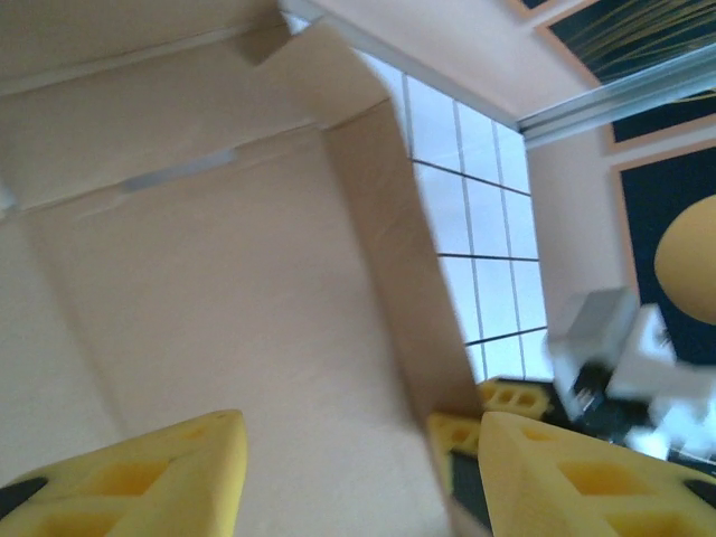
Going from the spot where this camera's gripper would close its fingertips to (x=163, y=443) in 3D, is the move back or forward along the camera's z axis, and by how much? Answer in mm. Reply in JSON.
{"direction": "back", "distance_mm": 18}

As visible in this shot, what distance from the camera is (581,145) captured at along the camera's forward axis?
2.277 feet

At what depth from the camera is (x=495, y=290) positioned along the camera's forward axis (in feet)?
1.829

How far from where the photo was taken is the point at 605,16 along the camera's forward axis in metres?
0.477

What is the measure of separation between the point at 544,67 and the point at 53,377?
2.022 feet

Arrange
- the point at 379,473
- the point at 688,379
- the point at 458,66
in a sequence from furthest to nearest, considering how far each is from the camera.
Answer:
the point at 458,66 → the point at 379,473 → the point at 688,379

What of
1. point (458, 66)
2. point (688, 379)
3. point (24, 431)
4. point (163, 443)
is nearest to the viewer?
point (163, 443)

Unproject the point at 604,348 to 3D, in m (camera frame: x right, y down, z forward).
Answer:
(0.087, 0.027, 0.153)

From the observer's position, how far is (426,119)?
0.494 meters

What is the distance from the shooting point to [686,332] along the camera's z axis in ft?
1.959

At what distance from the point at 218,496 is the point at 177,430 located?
0.014 m

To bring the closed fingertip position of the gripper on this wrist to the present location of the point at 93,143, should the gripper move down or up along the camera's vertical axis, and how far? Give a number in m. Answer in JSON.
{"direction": "up", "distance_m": 0.102}

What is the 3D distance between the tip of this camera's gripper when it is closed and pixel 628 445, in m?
0.120

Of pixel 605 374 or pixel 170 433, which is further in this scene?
pixel 605 374

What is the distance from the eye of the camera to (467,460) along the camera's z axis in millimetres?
206

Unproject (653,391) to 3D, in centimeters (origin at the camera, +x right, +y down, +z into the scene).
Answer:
(9.9, 4.0, 14.5)

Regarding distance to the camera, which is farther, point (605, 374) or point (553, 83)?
point (553, 83)

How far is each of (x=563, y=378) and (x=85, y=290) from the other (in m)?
0.232

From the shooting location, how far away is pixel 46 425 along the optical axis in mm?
215

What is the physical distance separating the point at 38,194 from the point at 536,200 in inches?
26.44

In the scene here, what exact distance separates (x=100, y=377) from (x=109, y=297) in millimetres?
43

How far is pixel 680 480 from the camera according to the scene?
0.210 ft

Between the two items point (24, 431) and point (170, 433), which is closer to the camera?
point (170, 433)

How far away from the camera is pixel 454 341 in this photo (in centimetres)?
23.1

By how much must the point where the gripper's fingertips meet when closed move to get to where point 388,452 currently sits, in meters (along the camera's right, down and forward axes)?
(0.018, 0.073, 0.167)

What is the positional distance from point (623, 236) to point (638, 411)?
23.28 inches

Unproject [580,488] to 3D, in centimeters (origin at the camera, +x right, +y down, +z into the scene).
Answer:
(3.7, 3.6, 7.2)
